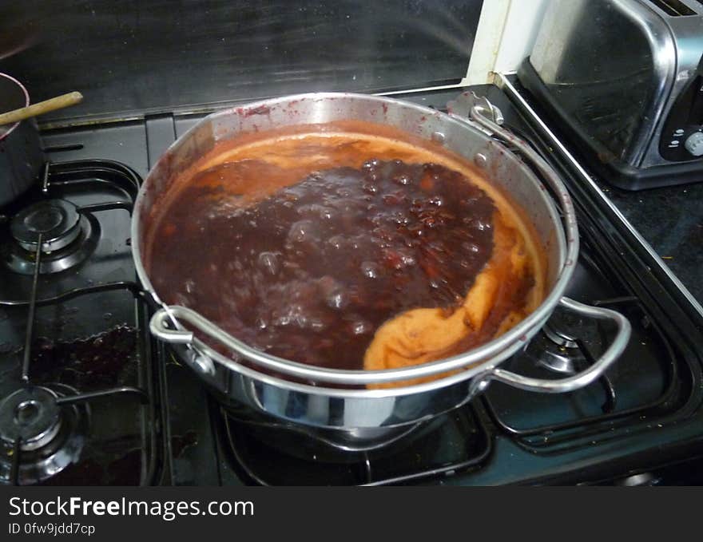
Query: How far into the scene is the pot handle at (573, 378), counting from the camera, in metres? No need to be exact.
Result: about 0.66 metres
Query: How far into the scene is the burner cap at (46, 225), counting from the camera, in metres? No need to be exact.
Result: about 0.90 metres
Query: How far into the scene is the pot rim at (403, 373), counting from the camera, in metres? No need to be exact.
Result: about 0.62 metres
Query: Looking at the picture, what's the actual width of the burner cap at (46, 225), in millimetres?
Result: about 72 millimetres
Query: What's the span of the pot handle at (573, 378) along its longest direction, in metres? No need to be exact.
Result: about 0.14 metres
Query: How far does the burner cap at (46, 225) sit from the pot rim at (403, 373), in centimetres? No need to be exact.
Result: about 47 centimetres
